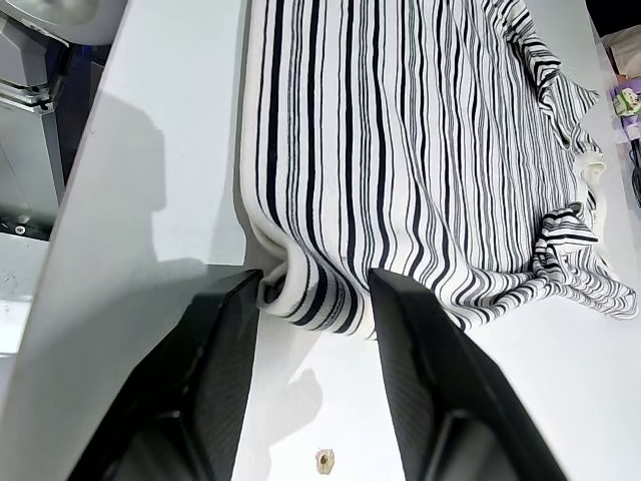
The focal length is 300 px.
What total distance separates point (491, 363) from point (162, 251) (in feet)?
0.299

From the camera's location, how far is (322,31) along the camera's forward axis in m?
0.136

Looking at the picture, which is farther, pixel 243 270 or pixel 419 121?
pixel 419 121

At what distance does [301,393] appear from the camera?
0.113m

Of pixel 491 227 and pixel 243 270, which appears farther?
pixel 491 227

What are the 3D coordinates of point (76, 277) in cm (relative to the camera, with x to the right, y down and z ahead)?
(-6.4, 0.5, 8.0)

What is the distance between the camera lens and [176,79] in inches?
3.98

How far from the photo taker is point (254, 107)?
0.114 meters

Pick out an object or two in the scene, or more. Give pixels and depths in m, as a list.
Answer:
- bunched hem (299, 292): 0.097 m

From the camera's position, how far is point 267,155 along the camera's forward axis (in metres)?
0.114

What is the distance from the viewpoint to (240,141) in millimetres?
110

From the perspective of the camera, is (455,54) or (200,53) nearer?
(200,53)

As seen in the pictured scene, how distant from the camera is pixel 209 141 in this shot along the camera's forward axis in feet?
0.342

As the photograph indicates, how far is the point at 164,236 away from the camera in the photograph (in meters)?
0.093

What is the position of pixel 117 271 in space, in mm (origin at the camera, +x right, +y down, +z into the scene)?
(-56, 3, 85)

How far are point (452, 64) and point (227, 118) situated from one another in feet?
0.570

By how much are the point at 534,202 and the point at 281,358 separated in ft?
0.807

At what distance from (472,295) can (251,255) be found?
4.86 inches
